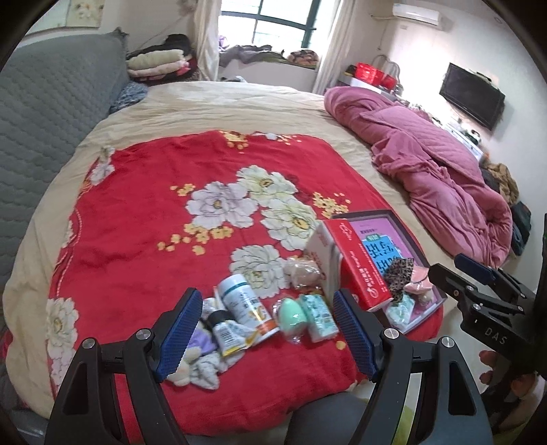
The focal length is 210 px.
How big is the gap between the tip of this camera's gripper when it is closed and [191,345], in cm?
19.2

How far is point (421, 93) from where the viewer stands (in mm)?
1679

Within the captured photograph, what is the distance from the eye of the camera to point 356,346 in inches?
3.13

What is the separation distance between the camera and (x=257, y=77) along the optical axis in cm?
227.2

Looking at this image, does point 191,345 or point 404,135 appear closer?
point 191,345

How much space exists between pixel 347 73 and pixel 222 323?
3.540 meters

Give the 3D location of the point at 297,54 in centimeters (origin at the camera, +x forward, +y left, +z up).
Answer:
(212.0, -38.1, 248.9)

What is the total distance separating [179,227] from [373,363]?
0.414m

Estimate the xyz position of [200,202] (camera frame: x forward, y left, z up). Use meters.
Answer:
(0.465, 0.158, 0.073)

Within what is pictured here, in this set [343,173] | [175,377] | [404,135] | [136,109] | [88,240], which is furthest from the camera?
[136,109]

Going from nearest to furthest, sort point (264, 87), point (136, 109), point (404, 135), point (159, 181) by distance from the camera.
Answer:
point (159, 181)
point (404, 135)
point (136, 109)
point (264, 87)

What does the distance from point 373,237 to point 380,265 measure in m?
0.083

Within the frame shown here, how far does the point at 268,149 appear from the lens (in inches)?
25.80

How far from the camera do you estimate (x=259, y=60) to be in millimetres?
2084

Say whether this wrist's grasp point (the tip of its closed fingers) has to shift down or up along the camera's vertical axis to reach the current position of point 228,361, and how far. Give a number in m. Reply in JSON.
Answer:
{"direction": "down", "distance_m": 0.143}

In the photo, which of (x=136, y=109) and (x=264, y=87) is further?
(x=264, y=87)

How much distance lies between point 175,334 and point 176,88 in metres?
1.619

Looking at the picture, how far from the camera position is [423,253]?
47.8 centimetres

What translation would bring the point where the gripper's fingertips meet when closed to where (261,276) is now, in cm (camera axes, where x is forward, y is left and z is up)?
(23.8, 1.4, -3.8)

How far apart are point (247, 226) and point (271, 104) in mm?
1007

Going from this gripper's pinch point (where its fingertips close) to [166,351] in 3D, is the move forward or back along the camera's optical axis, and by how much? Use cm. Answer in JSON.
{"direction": "back", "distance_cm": 6.1}

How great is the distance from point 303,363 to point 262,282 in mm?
155

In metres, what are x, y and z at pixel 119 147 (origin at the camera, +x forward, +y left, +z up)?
(0.556, 0.528, 0.304)

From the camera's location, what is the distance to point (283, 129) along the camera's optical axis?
2.725 ft

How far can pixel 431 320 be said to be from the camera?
36.0 centimetres

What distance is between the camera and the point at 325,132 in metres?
0.923

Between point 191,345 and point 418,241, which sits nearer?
point 191,345
